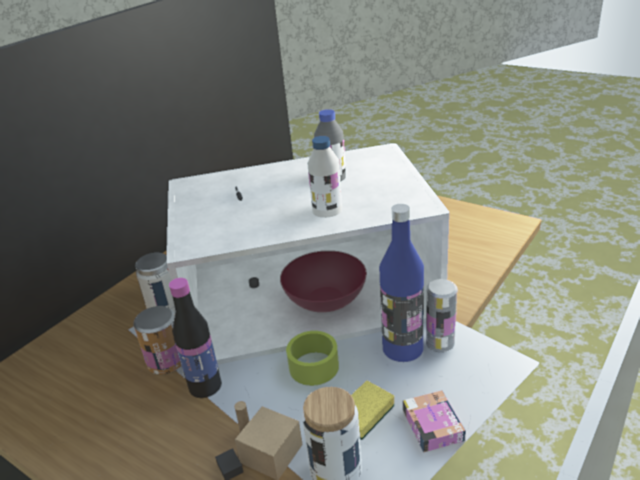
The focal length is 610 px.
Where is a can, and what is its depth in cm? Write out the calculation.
Position in the image: (157, 339)
Opposite edges: (152, 307), (161, 374)
Size in pixels = sqrt((161 - 152)^2 + (374 - 307)^2) = 68 px
Physical size ≈ 12.4 cm
Depth = focal length * physical size / size in pixels = 610 * 12.4 / 68 = 111.2 cm
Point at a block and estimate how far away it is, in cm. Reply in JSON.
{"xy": [229, 464], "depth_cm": 93.1}
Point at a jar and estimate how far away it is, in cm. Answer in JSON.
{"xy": [155, 280], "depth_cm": 119.7}
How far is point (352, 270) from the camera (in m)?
1.277
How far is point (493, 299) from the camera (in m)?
2.638
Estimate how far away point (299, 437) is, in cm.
95.3
